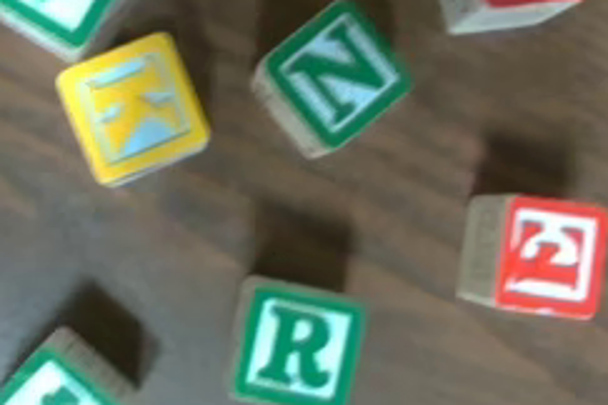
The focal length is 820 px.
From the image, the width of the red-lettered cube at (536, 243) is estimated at 1.5 in.
